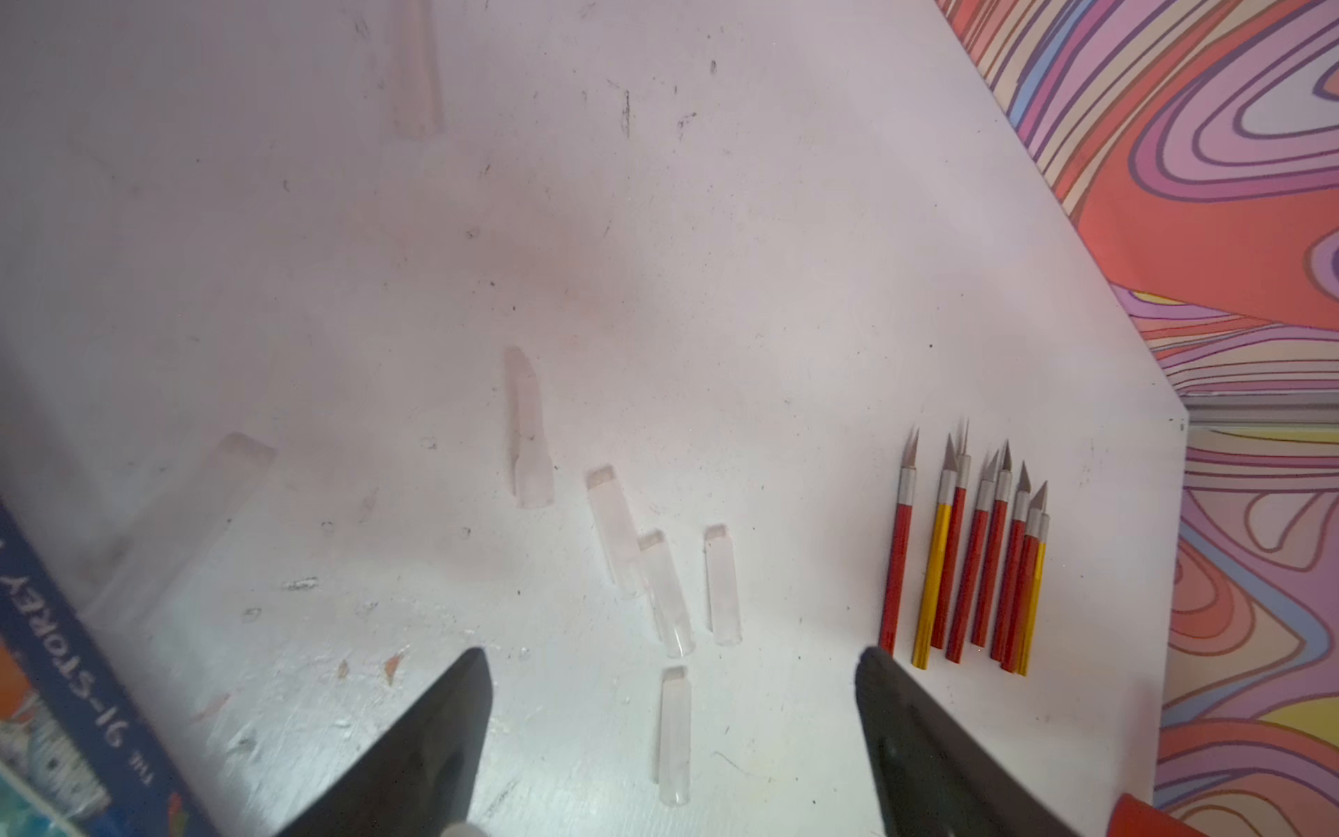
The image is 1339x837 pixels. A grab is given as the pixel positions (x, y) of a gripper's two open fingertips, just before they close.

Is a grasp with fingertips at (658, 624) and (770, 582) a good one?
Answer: Yes

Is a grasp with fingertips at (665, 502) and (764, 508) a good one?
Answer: No

